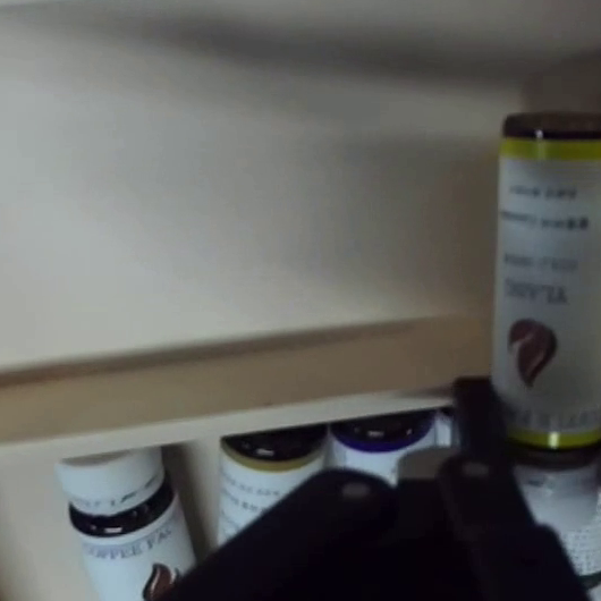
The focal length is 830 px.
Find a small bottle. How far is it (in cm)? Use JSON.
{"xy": [128, 518], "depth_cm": 18.8}
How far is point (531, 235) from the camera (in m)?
0.144
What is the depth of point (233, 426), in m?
0.179
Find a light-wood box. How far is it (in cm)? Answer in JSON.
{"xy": [83, 218], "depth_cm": 16.9}
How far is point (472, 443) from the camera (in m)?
0.141
